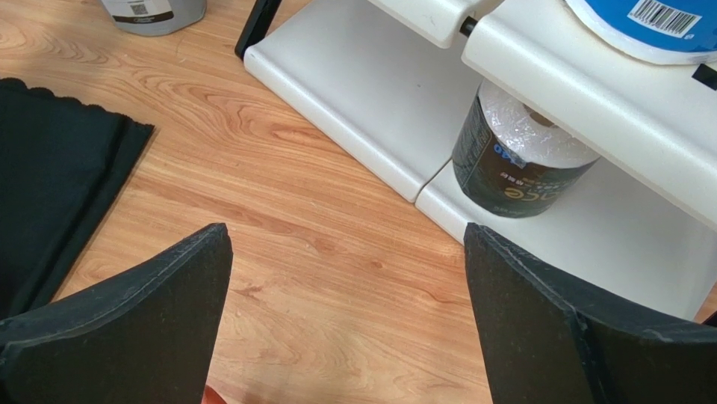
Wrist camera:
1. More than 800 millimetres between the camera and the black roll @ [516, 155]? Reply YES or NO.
NO
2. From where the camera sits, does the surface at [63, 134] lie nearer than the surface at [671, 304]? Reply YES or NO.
NO
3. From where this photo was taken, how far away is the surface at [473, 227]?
145 millimetres
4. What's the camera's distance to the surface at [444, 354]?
396 millimetres
